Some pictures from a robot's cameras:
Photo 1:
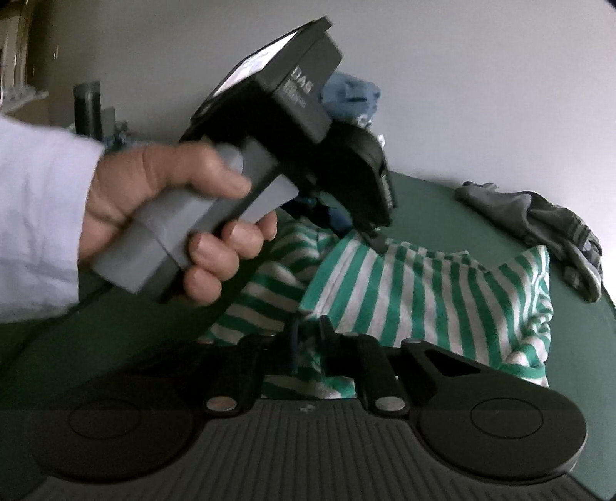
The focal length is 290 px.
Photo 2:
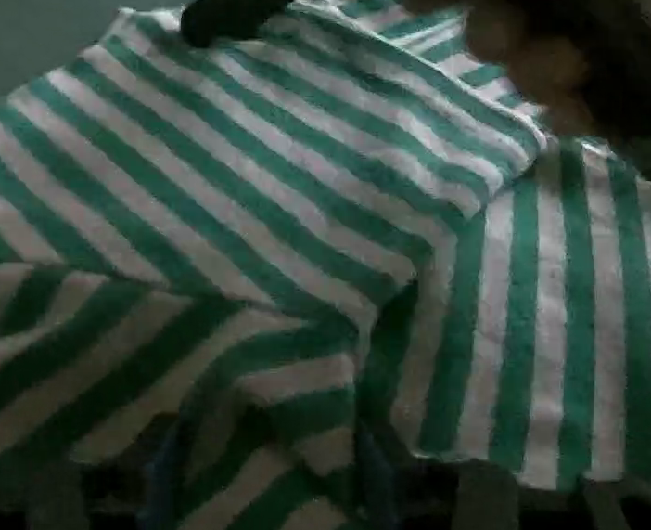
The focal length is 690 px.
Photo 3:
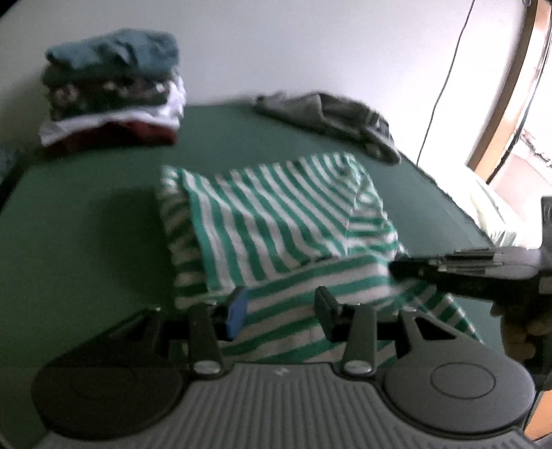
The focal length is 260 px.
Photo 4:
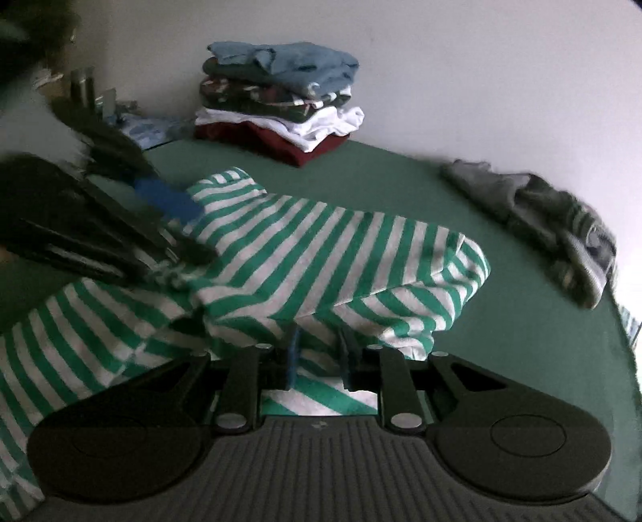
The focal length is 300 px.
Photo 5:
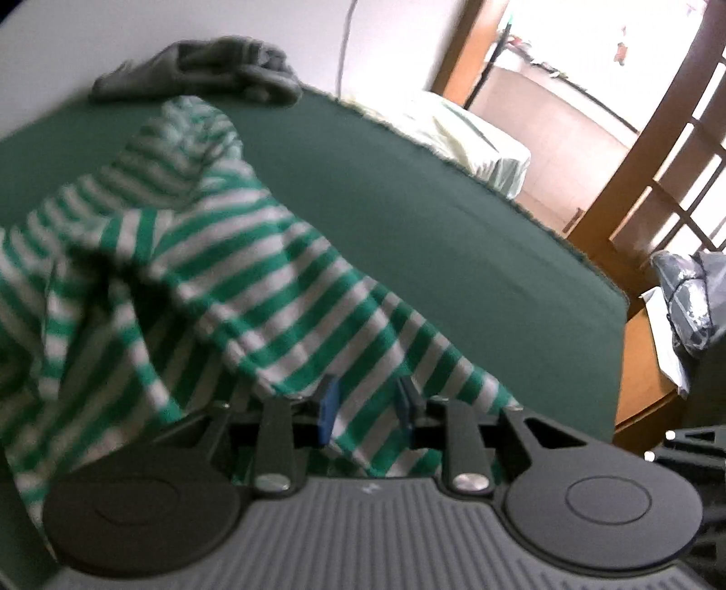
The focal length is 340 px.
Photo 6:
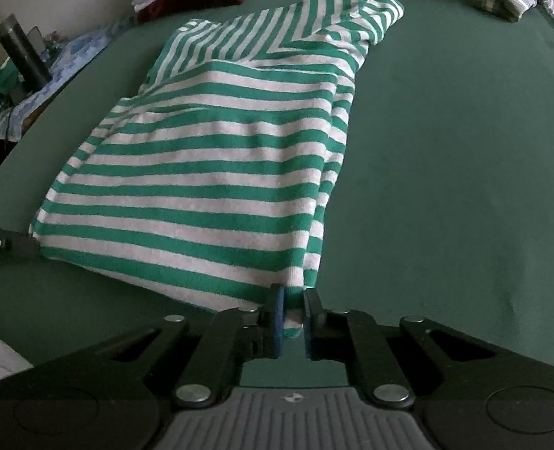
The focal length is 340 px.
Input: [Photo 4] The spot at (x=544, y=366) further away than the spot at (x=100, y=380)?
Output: yep
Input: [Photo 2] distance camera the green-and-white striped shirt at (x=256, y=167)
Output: approx. 22.4 cm
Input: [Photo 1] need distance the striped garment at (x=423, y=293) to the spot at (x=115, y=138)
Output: approx. 84.3 cm
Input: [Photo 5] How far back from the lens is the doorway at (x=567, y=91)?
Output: approx. 177.8 cm
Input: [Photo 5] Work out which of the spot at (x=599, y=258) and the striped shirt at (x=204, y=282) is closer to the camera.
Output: the striped shirt at (x=204, y=282)
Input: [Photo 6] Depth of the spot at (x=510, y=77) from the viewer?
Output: approx. 24.3 cm
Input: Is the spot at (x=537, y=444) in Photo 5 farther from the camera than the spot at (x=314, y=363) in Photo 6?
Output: nope
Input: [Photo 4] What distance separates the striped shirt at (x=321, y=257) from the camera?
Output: approx. 21.9 cm
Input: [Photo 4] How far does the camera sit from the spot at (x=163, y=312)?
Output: approx. 15.6 cm
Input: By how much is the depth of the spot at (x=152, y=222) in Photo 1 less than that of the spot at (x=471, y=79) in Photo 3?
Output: 63.9 cm
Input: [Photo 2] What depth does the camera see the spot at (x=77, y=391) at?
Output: approx. 16.5 cm
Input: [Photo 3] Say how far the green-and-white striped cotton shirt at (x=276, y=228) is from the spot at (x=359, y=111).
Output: approx. 41.9 cm
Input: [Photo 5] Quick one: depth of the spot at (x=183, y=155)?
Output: approx. 20.6 cm
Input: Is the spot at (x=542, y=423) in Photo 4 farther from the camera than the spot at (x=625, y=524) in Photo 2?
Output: nope
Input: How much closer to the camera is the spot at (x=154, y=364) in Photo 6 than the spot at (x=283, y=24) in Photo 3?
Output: 40.5 cm
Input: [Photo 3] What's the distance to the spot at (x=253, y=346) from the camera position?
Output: approx. 16.6 cm
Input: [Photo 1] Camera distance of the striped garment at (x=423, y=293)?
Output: approx. 22.3 cm
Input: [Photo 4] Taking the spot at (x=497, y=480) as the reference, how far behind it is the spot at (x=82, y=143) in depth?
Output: approx. 9.2 cm
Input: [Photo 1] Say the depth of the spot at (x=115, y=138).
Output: approx. 63.1 cm
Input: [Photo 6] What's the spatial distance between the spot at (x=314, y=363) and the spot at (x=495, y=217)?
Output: approx. 14.0 cm
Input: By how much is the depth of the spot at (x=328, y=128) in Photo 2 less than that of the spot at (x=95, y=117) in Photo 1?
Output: 17.3 cm
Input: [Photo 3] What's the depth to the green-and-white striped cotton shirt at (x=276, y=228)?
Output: approx. 23.9 cm
